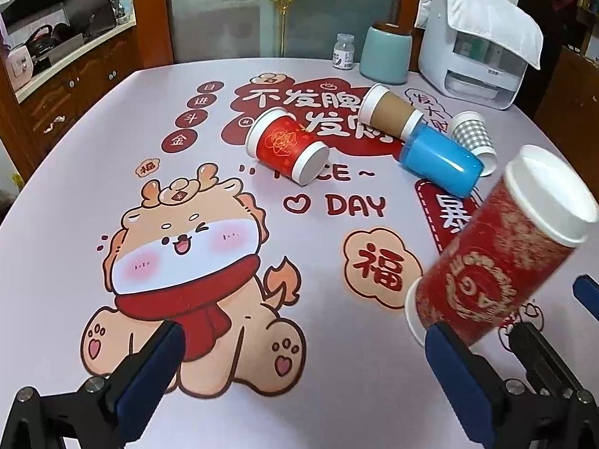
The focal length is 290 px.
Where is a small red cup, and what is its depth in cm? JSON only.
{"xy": [275, 140], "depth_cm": 30.4}
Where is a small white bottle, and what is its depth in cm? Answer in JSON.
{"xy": [344, 52], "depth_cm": 56.8}
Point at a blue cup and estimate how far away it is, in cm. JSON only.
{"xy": [435, 157], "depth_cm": 32.1}
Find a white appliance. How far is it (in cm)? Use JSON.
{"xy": [480, 43], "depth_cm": 45.6}
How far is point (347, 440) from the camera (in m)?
0.180
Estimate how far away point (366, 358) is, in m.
0.222
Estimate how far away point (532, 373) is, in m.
0.091
